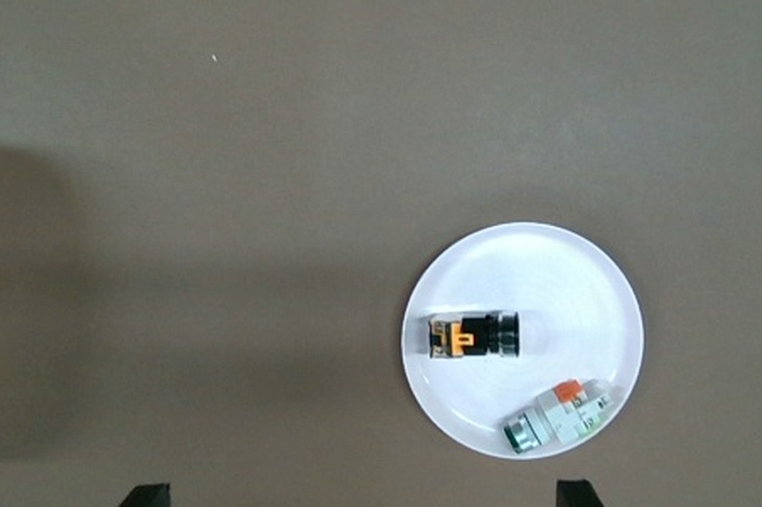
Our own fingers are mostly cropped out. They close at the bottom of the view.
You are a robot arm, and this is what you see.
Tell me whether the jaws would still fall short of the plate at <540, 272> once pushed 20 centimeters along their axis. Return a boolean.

True

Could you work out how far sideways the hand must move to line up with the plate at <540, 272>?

Right: 0.117 meters.

